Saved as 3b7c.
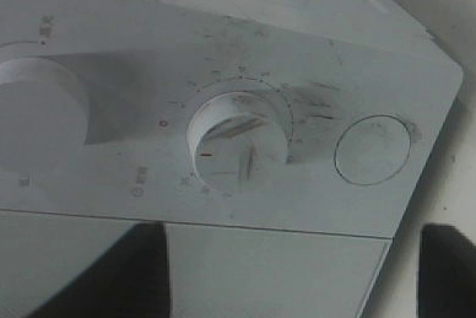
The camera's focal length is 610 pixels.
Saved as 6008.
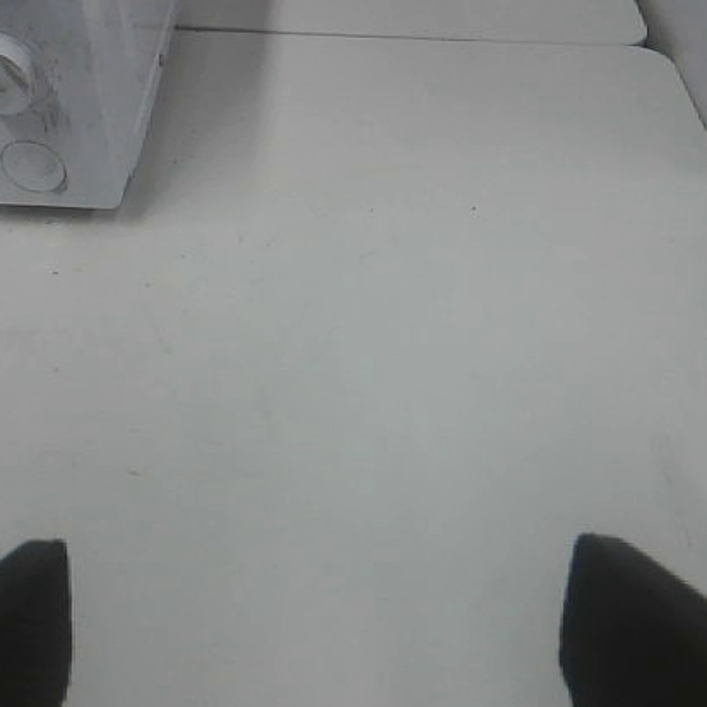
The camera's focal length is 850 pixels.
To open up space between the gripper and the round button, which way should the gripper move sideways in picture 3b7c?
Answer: left
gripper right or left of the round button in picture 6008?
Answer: right
